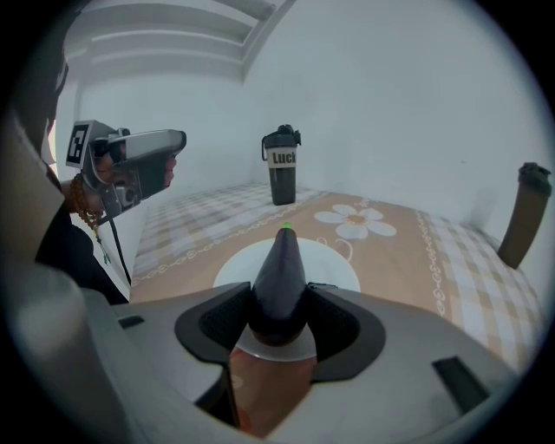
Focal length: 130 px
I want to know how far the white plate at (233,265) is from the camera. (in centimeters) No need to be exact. I'd estimate 16 centimeters.
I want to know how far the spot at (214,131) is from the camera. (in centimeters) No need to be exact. I'd estimate 60 centimeters.
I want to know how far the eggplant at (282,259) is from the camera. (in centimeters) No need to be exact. I'd estimate 12 centimeters.
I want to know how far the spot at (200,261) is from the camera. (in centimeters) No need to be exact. I'd estimate 18 centimeters.
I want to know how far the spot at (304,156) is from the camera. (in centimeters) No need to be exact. I'd estimate 53 centimeters.
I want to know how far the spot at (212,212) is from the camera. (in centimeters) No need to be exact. I'd estimate 37 centimeters.
